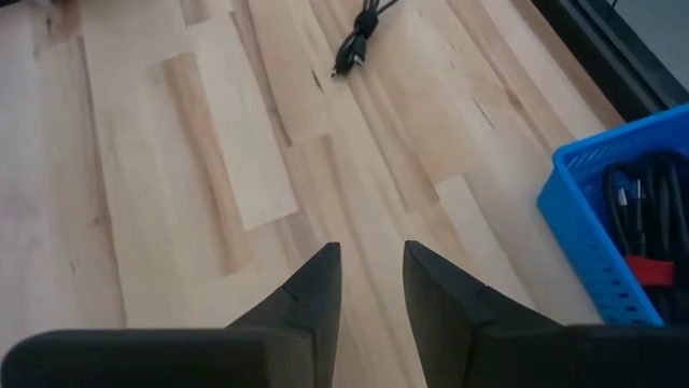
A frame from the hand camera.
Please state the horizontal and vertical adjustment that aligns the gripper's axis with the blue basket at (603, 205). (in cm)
right by 16.4, down by 3.1
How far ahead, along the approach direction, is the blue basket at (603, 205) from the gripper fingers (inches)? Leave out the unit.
4.7
